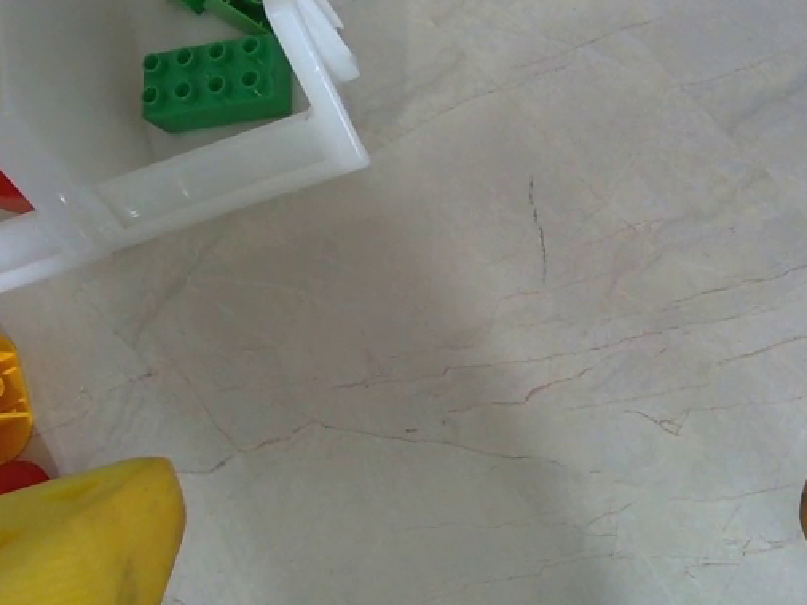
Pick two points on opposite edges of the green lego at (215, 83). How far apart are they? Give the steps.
Real size ~ 3.5 cm
Opposite edges: (209, 44), (222, 124)
Size in pixels = sqrt((222 - 209)**2 + (124 - 44)**2) = 81 px
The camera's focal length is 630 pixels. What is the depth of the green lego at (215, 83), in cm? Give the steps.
Depth = focal length * real size / size in pixels = 630 * 3.5 / 81 = 27.2 cm
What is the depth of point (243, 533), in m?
0.259
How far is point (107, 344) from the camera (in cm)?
28.8
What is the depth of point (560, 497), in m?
0.238
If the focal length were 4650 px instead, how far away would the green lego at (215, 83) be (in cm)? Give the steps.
Depth = focal length * real size / size in pixels = 4650 * 3.5 / 81 = 200.9 cm
